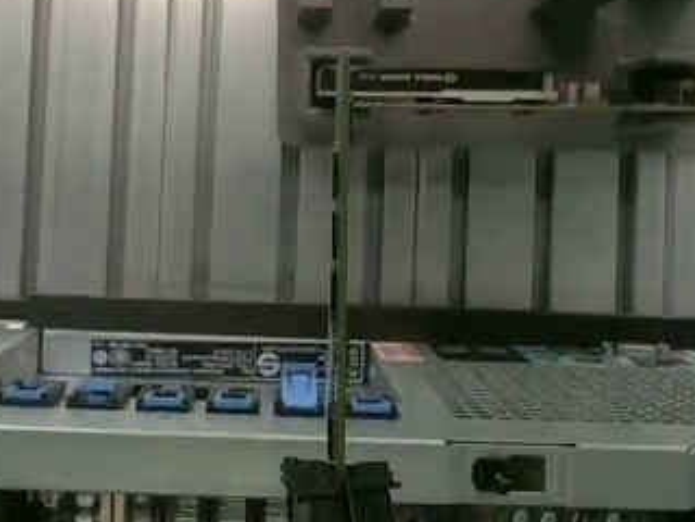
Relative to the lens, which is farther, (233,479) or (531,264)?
(531,264)

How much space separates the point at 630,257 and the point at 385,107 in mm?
162

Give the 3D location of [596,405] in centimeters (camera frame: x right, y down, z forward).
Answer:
(8.0, 4.6, 28.9)

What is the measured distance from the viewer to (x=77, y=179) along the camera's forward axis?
1.269ft

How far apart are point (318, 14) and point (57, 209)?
149mm

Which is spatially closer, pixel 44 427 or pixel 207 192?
pixel 44 427

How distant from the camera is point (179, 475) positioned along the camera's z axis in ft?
0.76

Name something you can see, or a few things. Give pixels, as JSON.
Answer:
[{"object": "ram", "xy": [342, 268]}]

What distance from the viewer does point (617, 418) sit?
0.899 ft

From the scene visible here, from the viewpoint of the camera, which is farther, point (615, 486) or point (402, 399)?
point (402, 399)

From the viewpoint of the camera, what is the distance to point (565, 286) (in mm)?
412

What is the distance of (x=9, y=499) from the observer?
1.070ft

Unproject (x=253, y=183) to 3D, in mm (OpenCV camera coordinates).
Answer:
(-44, -36, 395)

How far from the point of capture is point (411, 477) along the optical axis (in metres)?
0.24

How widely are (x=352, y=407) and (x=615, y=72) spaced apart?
0.741ft

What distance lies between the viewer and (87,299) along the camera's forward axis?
37.6 centimetres

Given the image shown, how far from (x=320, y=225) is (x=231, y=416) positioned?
0.532 ft

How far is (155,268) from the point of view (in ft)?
1.29
